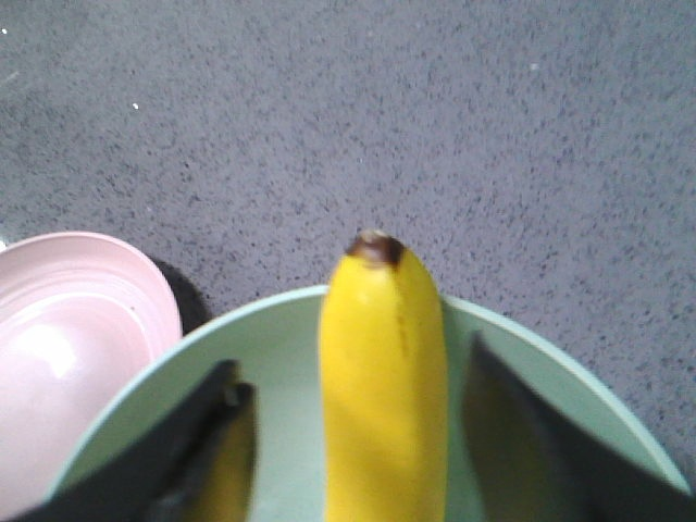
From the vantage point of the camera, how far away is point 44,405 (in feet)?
0.977

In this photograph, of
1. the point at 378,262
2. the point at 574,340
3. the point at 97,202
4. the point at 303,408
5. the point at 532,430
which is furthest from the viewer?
the point at 97,202

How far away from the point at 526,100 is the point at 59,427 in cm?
33.7

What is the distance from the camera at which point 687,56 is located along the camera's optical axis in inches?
13.43

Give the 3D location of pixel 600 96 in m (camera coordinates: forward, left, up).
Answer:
(0.339, -0.161, 0.096)

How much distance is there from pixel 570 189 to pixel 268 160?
194mm

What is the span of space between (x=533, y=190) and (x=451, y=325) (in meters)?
0.161

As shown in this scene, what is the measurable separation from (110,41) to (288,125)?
0.223 m

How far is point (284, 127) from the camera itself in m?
0.384

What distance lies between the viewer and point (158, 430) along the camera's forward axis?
0.277ft

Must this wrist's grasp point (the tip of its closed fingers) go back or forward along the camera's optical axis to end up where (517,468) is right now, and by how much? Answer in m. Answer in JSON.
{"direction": "back", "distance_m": 0.033}

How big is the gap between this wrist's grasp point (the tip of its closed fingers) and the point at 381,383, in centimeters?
4.1

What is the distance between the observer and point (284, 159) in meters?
0.367

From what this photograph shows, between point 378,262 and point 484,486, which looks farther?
point 378,262

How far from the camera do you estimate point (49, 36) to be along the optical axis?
51.6 centimetres

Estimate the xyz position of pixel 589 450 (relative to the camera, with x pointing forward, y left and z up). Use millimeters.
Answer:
(75, -34, -28)

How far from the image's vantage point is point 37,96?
1.533 feet

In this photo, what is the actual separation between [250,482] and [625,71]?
34.6 centimetres

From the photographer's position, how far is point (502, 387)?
0.094 metres

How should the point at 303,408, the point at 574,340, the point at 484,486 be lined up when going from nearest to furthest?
the point at 484,486 < the point at 303,408 < the point at 574,340

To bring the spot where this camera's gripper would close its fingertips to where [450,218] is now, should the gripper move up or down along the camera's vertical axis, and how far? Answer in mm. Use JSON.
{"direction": "up", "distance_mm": 50}

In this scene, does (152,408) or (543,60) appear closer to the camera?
(152,408)

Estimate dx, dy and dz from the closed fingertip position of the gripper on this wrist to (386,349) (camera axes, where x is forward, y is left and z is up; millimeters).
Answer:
(37, -9, 3)

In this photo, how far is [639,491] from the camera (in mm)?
65

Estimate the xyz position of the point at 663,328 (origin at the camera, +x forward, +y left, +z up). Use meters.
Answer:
(0.257, -0.152, -0.038)

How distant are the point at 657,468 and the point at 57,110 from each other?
0.478 meters

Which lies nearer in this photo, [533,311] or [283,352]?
[283,352]
